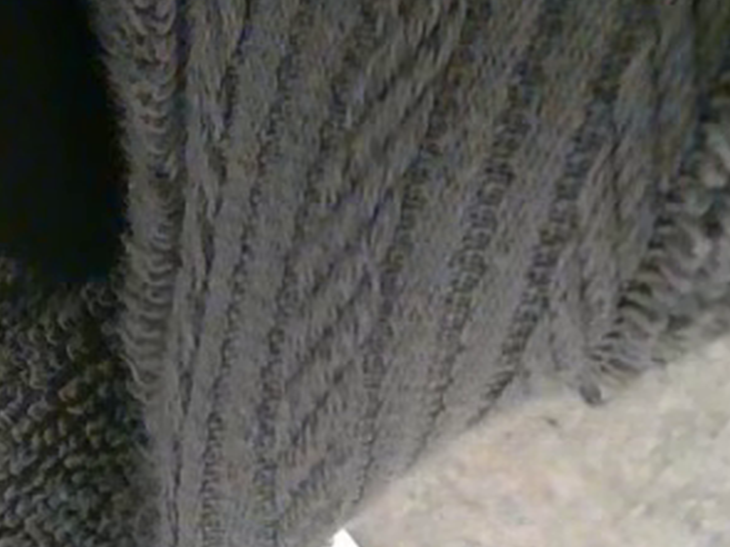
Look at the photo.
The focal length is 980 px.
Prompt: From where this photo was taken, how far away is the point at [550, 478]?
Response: 672 millimetres

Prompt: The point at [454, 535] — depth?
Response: 692 millimetres

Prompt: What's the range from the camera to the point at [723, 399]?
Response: 639 millimetres

